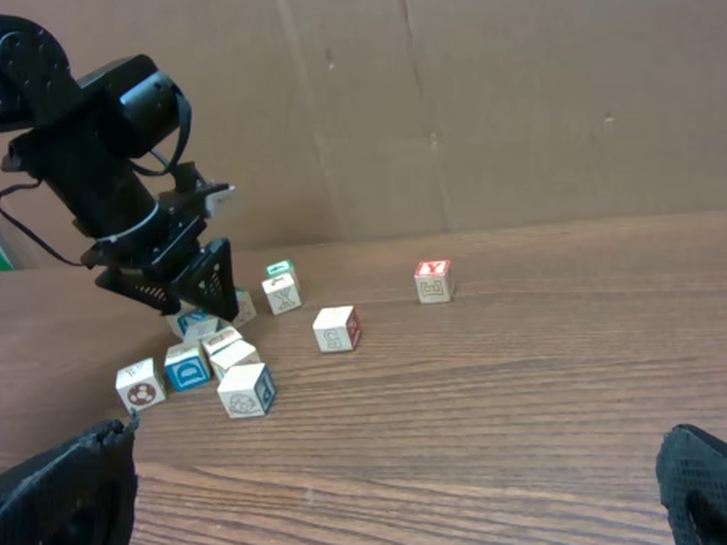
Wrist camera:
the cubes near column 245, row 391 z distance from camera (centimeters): 39.4
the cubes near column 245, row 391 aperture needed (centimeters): 4.1
